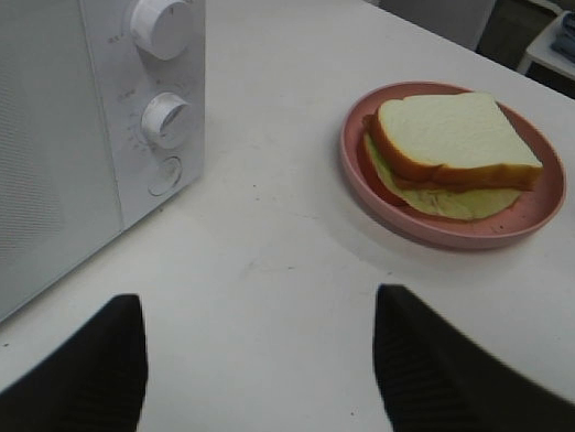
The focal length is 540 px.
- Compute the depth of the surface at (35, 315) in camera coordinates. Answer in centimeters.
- 38.3 cm.
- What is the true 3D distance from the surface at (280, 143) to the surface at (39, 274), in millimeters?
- 258 mm.
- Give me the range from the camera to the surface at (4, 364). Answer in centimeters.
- 35.8 cm.
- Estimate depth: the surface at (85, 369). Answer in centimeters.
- 8.6 cm.
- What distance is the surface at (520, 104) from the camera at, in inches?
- 23.5 in.
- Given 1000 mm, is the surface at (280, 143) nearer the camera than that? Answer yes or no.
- Yes.
